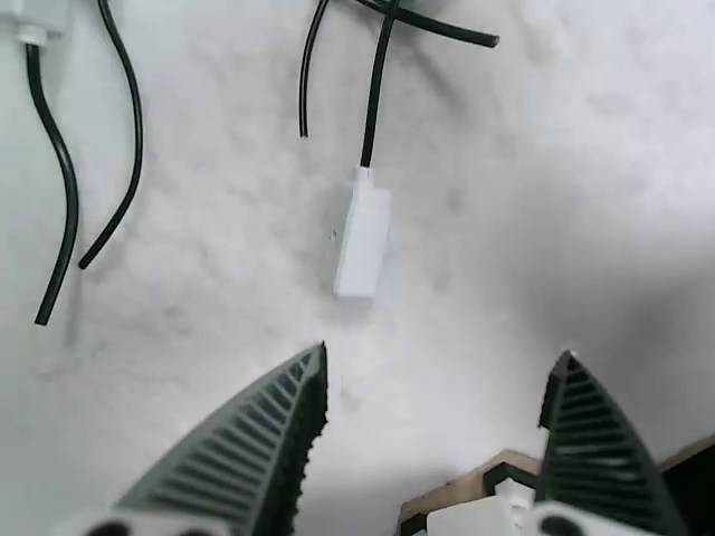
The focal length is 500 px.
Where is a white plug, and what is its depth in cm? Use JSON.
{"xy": [365, 235], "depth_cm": 23.8}
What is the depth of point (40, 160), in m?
0.240
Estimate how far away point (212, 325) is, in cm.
25.4
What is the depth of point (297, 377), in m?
0.109
